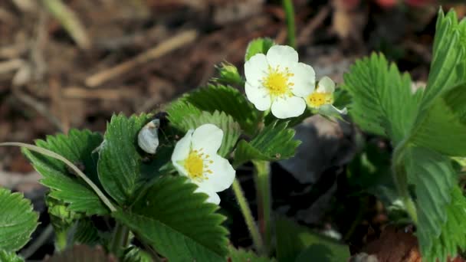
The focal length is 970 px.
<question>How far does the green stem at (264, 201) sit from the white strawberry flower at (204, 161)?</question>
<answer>Around 1.5 in</answer>
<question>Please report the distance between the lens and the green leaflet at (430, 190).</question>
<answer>Around 9.5 in</answer>
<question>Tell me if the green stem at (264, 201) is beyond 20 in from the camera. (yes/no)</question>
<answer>No</answer>
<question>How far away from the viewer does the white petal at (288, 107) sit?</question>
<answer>Around 9.8 in</answer>
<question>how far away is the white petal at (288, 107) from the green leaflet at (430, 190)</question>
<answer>Around 1.6 in</answer>
